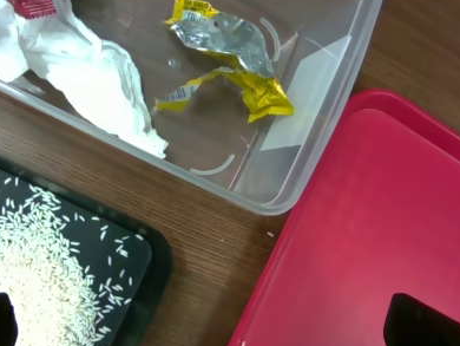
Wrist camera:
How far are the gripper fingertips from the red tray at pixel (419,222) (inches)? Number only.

12.5

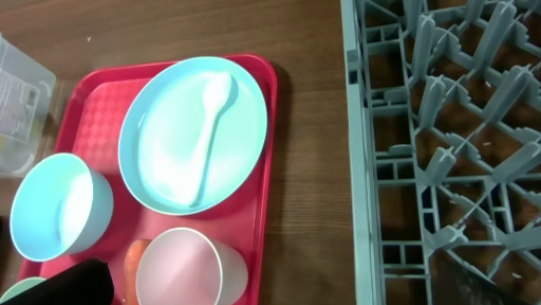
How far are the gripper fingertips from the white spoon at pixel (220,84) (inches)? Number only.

12.8

